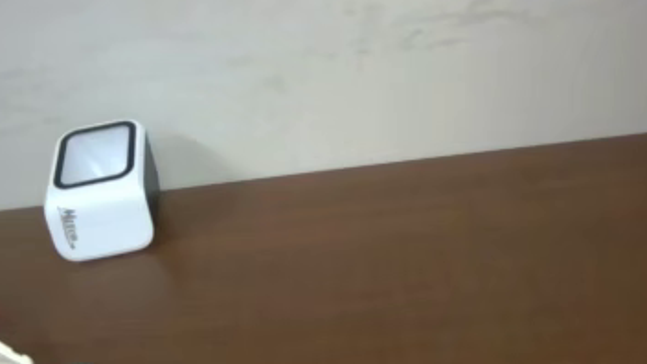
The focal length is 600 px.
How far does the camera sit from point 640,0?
566 millimetres

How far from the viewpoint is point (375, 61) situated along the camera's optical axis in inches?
23.51

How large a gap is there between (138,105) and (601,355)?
19.25 inches

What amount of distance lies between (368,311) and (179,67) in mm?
336

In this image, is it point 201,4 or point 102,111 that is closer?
point 201,4

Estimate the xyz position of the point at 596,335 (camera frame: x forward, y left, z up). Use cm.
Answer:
(35.2, -16.3, -9.2)

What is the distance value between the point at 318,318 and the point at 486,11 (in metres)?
0.341

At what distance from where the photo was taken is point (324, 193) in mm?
591

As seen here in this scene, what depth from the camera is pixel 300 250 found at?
19.54 inches

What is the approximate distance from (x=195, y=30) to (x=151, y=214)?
187 mm

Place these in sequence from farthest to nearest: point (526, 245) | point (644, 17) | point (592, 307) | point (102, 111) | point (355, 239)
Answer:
point (102, 111)
point (644, 17)
point (355, 239)
point (526, 245)
point (592, 307)

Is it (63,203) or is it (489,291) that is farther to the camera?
(63,203)

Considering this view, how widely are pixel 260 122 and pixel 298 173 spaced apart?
0.068m

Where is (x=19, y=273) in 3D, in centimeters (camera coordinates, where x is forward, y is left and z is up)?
(53.7, 28.1, -8.4)

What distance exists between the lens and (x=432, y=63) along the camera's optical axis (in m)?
0.596

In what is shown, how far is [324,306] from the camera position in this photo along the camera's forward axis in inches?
16.54

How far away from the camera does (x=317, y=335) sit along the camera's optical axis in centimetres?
39.3

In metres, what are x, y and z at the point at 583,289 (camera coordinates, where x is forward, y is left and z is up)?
(0.394, -0.173, -0.072)

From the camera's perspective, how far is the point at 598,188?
1.694 ft

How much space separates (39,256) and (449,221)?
383 mm

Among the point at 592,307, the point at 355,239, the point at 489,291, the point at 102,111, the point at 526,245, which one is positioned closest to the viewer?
the point at 592,307

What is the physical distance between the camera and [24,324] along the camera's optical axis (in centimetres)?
45.5

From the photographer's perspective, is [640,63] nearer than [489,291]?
No
